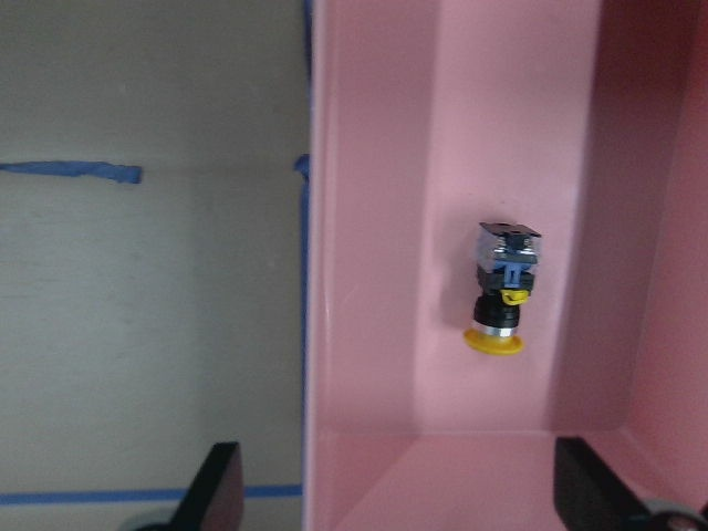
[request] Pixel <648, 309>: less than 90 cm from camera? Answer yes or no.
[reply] yes
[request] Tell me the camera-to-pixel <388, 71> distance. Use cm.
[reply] 30.6
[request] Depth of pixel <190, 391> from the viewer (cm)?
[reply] 35.6
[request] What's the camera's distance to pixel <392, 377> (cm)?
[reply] 35.5
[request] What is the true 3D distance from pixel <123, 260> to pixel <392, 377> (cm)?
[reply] 19.4
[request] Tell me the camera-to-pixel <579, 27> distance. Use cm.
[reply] 30.7
